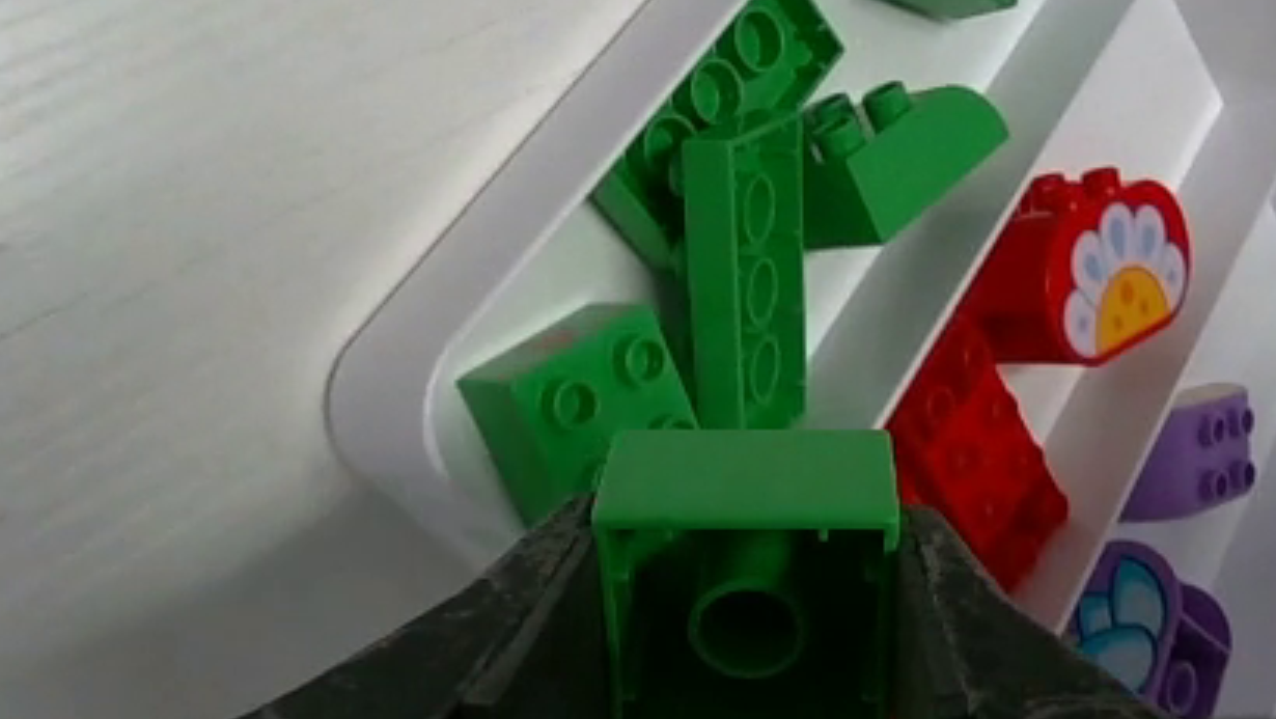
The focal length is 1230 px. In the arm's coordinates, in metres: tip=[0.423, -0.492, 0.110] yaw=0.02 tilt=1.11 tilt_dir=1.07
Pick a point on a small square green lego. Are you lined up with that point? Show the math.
Small square green lego: at (748, 543)
Going straight down, the gripper lands at: (482, 498)
Error right in the image: about -0.015 m, after correcting for the viewing angle (in raw pixels, the point is right of the landing spot)
Error up in the image: about 0.000 m
Image right, in the arm's axes = (cos(yaw), sin(yaw)) = (cos(0.02), sin(0.02)) = (1.000, 0.020)
Image up, in the arm's axes = (-sin(yaw), cos(yaw)) = (-0.020, 1.000)
Move = error right * image right + error up * image up = -0.015 * (1.000, 0.020) + 0.000 * (-0.020, 1.000) = (-0.015, 0.000) m
Goal = tip + move = (0.423, -0.492) + (-0.015, 0.000) = (0.408, -0.492) m
Distance to move = sqrt((-0.015)^2 + 0.000^2) = 0.015 m
Lined up (within 0.02 m)? 0.015 < 0.02, so yes
